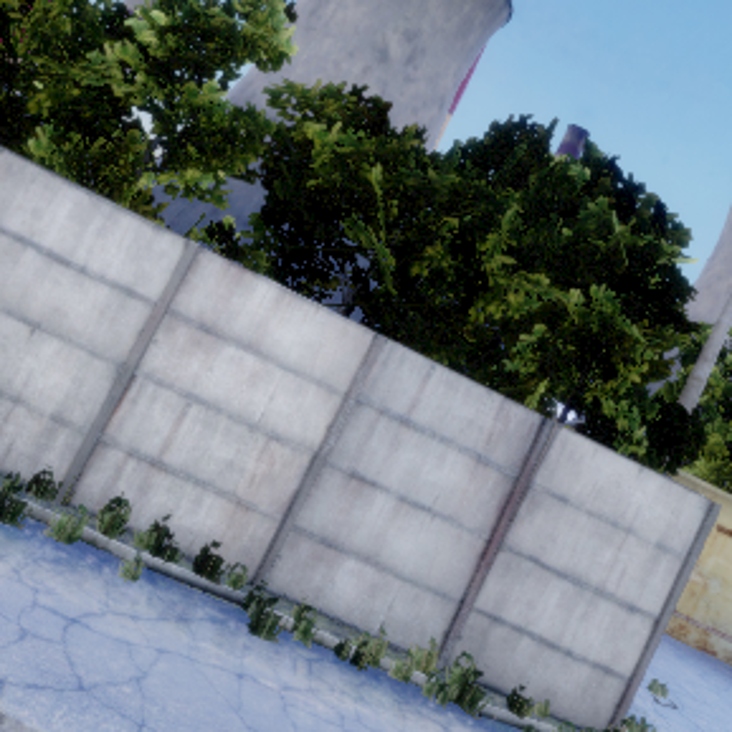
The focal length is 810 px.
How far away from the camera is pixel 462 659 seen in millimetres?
11692

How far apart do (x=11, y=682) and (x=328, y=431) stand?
4987mm

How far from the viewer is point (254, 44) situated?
12071 millimetres

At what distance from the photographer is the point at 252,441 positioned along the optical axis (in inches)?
441

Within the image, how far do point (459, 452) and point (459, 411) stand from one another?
57 centimetres

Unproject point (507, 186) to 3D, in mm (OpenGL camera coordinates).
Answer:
(3212, 4054, -17572)

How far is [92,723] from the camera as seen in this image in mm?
7144

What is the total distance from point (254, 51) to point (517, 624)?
30.2 ft

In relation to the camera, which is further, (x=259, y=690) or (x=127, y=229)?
(x=127, y=229)

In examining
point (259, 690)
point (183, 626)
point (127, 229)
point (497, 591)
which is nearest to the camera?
point (259, 690)

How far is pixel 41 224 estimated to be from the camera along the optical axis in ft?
35.1

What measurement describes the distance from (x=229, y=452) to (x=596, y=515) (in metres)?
5.22

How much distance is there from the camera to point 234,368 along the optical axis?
437 inches

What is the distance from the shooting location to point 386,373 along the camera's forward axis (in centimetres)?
1145

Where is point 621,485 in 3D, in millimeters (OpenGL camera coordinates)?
(3723, -1680, -11602)

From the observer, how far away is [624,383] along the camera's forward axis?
43.7 ft

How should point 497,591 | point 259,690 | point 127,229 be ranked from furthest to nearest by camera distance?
point 497,591
point 127,229
point 259,690

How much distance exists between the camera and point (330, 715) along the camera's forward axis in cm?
904

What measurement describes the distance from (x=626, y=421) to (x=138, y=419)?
8.00m

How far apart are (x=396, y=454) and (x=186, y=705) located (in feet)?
14.7

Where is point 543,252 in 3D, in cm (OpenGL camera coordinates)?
(341, 220, -1500)

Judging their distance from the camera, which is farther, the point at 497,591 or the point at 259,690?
the point at 497,591
